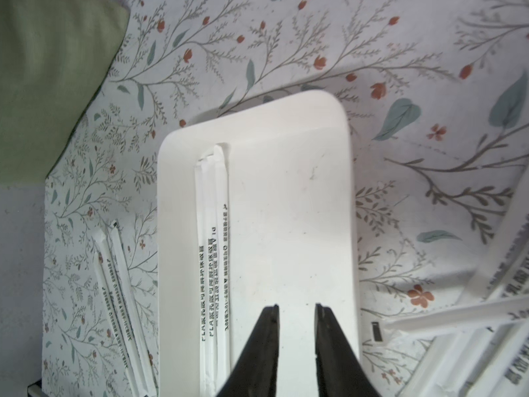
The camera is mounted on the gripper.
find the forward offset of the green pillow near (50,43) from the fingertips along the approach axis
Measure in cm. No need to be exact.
The green pillow near (50,43): 26 centimeters.
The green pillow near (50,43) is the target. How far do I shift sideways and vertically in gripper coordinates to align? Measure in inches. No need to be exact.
Go 12 inches to the left and 5 inches up.
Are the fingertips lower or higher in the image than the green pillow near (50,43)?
In the image, the fingertips appear lower than the green pillow near (50,43).
